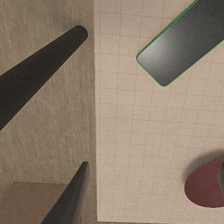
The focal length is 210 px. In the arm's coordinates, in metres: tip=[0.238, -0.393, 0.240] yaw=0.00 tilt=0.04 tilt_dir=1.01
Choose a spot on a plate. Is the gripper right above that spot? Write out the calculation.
Plate: at (208, 185)
Spot straight below the gripper: (143, 62)
Error right in the image: about 0.154 m
Error up in the image: about -0.294 m
Image right, in the arm's axes = (cos(yaw), sin(yaw)) = (cos(0.00), sin(0.00)) = (1.000, 0.000)
Image up, in the arm's axes = (-sin(yaw), cos(yaw)) = (0.000, 1.000)
Move = error right * image right + error up * image up = 0.154 * (1.000, 0.000) + (-0.294) * (0.000, 1.000) = (0.154, -0.294) m
New position = tip + move = (0.238, -0.393) + (0.154, -0.294) = (0.392, -0.687) m
Length of the move = sqrt(0.154^2 + (-0.294)^2) = 0.332 m
Lined up (within 0.02 m)? 0.332 >= 0.02, so no
